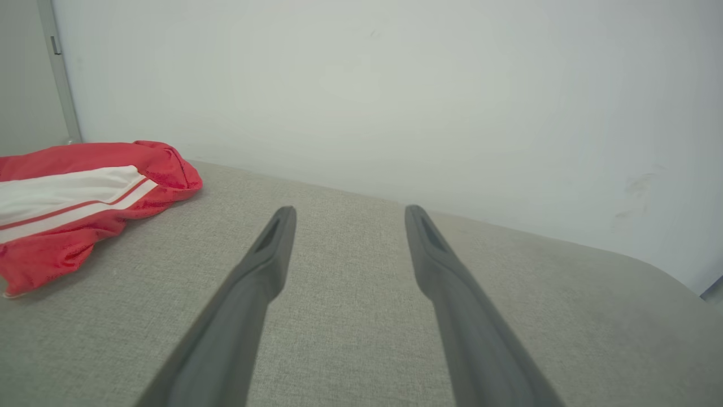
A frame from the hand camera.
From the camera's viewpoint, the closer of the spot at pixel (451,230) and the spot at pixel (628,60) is the spot at pixel (451,230).
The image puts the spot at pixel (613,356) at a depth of 287 millimetres.
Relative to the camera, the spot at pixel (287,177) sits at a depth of 689 millimetres.
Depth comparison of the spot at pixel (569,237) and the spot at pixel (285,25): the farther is the spot at pixel (569,237).
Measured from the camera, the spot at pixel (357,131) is 630 millimetres away.
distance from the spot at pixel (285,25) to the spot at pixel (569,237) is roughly 887 millimetres
